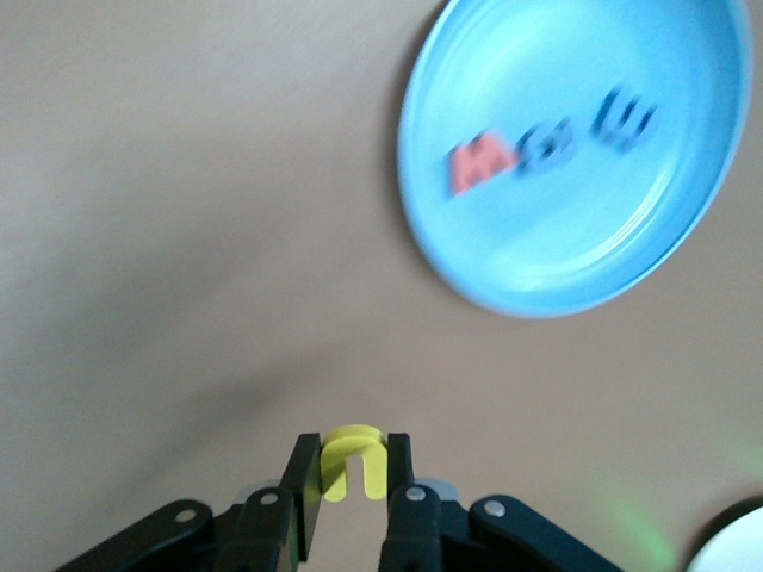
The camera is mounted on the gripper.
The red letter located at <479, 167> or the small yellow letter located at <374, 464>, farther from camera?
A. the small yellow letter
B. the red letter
B
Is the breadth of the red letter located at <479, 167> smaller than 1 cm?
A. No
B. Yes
A
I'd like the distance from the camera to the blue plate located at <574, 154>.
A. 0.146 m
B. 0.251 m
B
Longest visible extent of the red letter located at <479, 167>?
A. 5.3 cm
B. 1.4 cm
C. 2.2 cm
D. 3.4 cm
D
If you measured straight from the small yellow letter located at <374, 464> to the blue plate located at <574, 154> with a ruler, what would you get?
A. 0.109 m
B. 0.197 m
B
